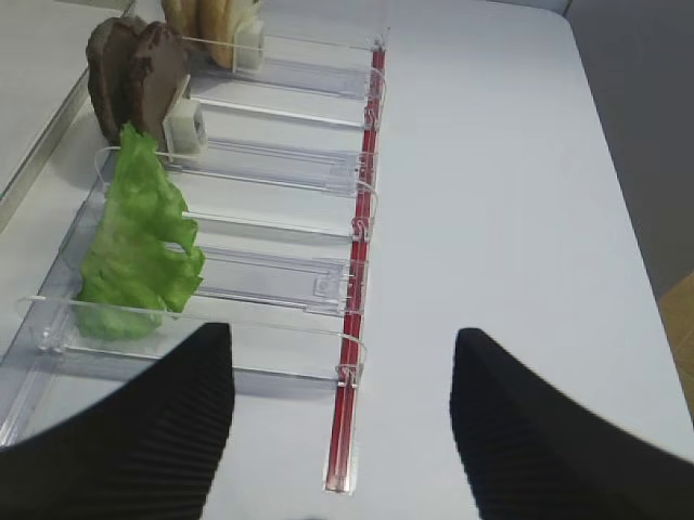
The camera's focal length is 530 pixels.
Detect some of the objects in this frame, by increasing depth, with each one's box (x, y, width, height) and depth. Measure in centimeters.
1. green lettuce leaf: [76, 123, 129, 217]; 26.7 cm
2. clear acrylic rack: [0, 0, 387, 493]; 38.2 cm
3. bread slice: [198, 0, 59, 68]; 39.8 cm

